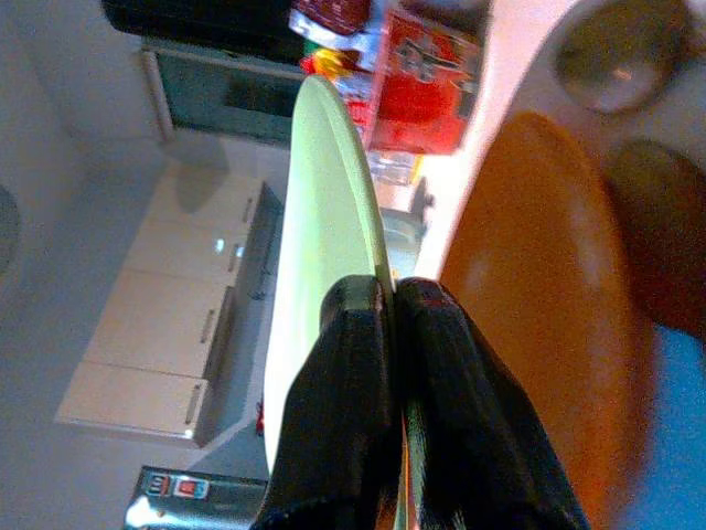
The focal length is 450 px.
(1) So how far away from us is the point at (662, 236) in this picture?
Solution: 123 millimeters
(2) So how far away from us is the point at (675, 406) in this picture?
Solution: 113 millimeters
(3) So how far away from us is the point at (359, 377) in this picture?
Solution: 63 millimeters
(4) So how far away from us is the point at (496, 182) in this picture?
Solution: 230 millimeters
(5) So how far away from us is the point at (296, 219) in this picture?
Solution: 225 millimeters
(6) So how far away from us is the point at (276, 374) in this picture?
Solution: 258 millimeters
